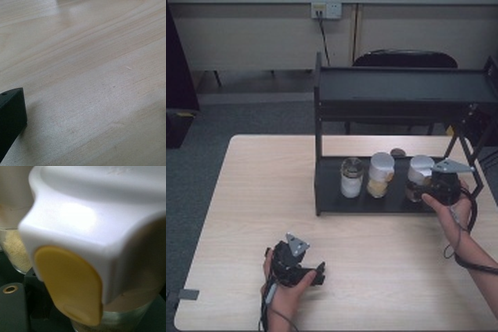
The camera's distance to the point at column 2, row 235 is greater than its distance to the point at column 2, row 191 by 1.4 inches.
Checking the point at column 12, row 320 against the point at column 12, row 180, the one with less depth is the point at column 12, row 320.
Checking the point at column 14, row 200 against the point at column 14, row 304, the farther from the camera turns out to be the point at column 14, row 200.
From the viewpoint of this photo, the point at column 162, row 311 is 5.4 inches away.
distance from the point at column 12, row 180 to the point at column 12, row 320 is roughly 2.6 inches
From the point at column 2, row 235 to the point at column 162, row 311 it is 6.0 inches.
